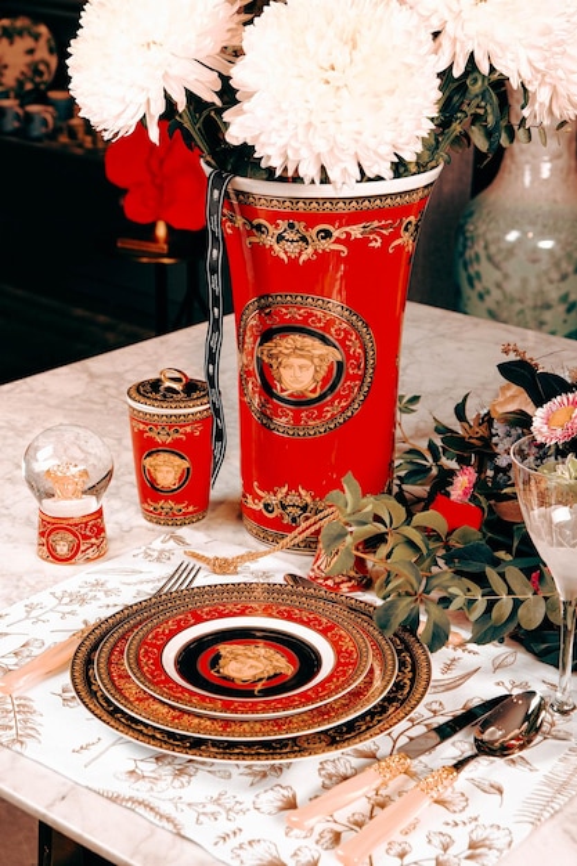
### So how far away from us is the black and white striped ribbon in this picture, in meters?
1.82 m

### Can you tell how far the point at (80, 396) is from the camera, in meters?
2.30 m

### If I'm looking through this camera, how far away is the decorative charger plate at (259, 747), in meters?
1.49 m

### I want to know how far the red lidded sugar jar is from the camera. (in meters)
1.88 m

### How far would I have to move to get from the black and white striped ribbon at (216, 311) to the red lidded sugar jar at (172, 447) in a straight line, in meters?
0.15 m

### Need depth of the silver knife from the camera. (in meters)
1.48 m

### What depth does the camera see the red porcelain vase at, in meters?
1.79 m

